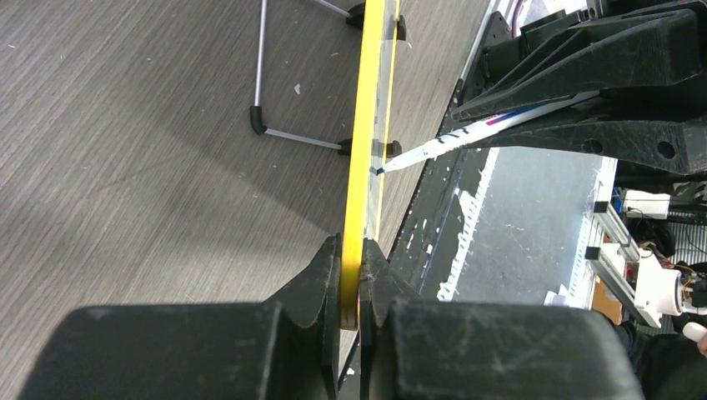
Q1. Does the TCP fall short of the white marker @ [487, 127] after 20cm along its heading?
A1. No.

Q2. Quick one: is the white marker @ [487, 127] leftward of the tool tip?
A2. No.

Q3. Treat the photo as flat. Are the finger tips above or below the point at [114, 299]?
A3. Above.

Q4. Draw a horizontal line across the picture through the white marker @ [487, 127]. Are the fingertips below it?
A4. Yes.

